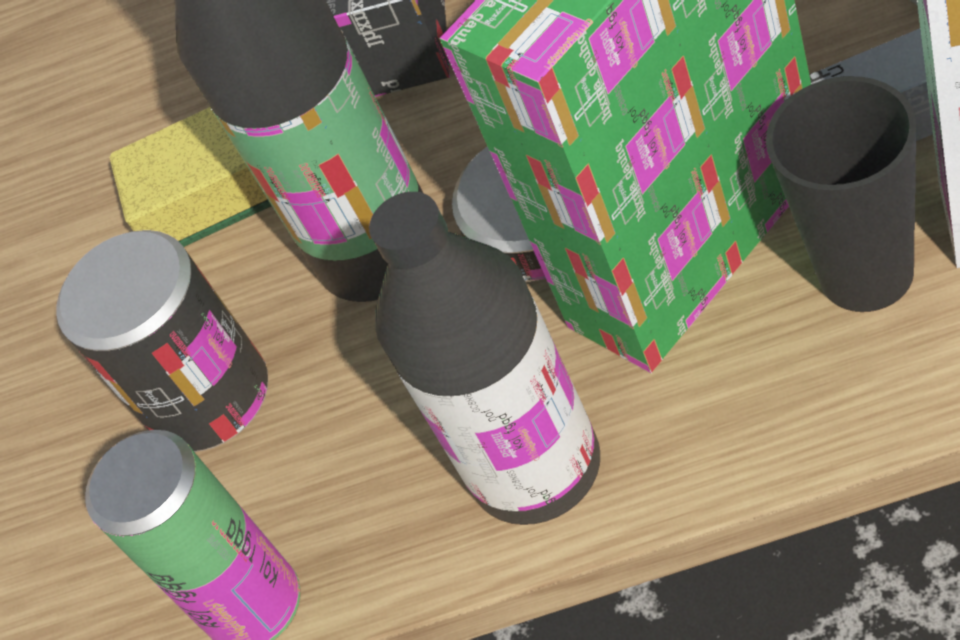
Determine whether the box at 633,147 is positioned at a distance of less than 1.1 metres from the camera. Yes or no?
Yes
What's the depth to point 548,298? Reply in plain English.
Point 548,298 has a depth from the camera of 0.90 metres.
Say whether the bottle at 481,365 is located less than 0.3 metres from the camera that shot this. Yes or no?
No
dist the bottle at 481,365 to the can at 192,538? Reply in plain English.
The distance from the bottle at 481,365 to the can at 192,538 is 0.15 metres.
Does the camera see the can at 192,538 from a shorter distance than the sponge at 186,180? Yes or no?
Yes
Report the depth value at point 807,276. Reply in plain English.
The z-distance from the camera to point 807,276 is 0.86 metres.
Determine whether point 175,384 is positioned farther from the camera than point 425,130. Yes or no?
No
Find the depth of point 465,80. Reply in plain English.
The distance between the lens and point 465,80 is 0.73 metres.
